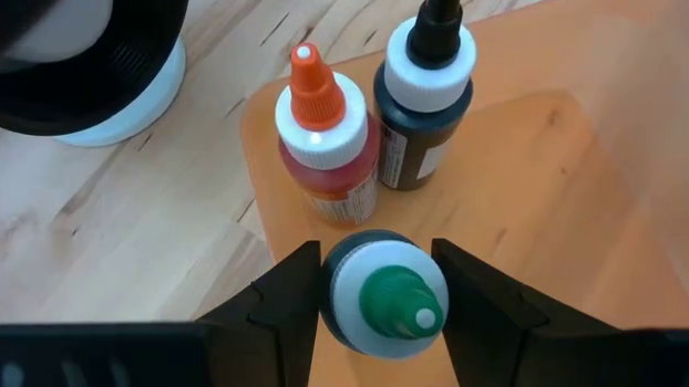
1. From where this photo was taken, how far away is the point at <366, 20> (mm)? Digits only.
236
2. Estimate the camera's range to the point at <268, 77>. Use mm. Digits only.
229
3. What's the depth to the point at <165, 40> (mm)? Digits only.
175
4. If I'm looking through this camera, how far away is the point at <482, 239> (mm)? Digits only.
188
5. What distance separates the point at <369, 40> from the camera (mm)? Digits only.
231
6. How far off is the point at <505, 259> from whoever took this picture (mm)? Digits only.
184
